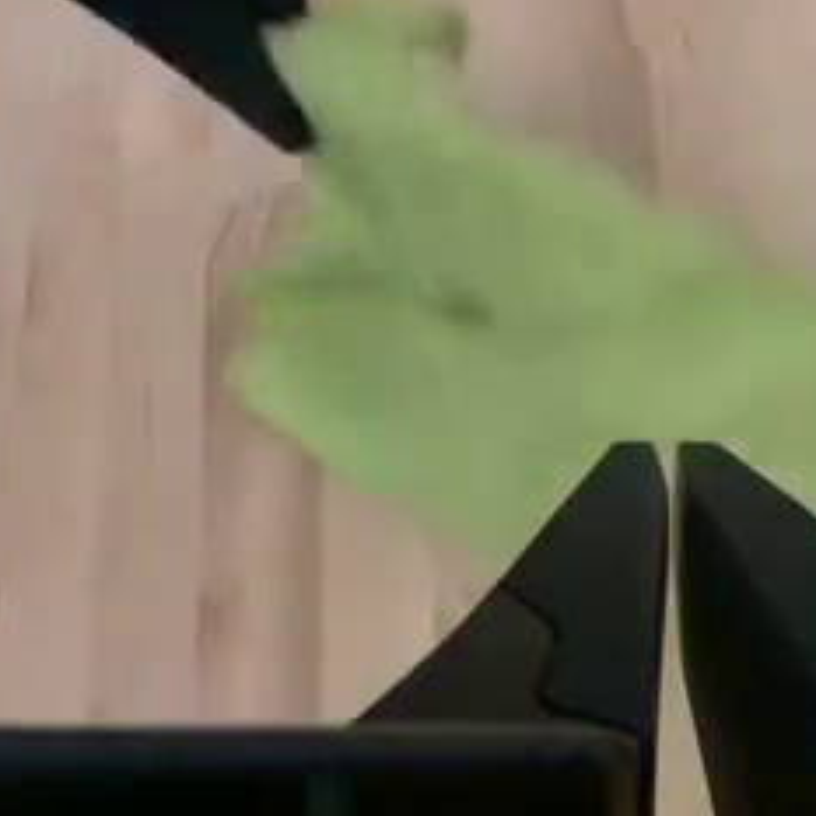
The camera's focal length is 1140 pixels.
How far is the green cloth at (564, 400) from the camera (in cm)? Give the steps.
Real size ≈ 13.0 cm
Edge pixels: (491, 556), (656, 208)
Size in pixels = √((656 − 491)² + (556 − 208)²) = 385 px
Depth = focal length × real size / size in pixels = 1140 × 13.0 / 385 = 38.5 cm
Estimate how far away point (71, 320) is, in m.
0.474
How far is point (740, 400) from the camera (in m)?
0.355
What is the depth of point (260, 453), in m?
0.417
